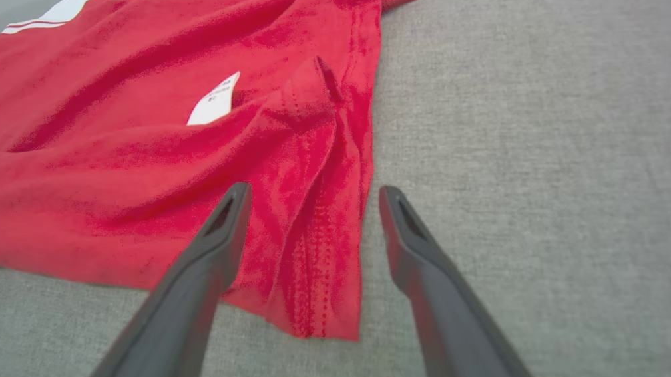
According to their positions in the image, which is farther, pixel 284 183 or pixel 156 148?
pixel 156 148

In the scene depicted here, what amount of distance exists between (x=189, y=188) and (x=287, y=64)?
0.274ft

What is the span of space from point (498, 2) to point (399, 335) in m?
0.179

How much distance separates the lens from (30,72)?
8.72 inches

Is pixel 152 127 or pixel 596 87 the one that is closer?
pixel 596 87

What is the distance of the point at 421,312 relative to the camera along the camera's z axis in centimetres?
7.6

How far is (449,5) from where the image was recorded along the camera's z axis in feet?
0.596

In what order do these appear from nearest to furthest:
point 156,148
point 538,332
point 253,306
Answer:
point 538,332 → point 253,306 → point 156,148

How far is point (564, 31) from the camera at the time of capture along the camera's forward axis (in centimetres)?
15.7

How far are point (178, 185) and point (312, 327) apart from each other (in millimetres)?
84

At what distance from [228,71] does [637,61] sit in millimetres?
197

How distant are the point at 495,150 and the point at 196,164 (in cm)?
13.0

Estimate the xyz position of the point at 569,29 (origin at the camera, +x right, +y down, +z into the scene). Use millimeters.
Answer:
(113, -77, 157)

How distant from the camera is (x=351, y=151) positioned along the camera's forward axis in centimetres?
13.8

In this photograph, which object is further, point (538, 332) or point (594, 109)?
point (594, 109)

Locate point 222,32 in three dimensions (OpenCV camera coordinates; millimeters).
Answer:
(-68, -94, 188)

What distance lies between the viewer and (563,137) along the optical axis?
0.421 ft

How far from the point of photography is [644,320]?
0.096 m

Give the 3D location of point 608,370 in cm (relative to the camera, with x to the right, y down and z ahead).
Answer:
(7.6, 5.0, 9.2)

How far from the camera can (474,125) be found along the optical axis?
138 mm

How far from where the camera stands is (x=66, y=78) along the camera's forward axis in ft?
0.678

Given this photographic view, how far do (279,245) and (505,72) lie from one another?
12.7cm

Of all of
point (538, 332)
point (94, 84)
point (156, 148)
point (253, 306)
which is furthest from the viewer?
point (94, 84)
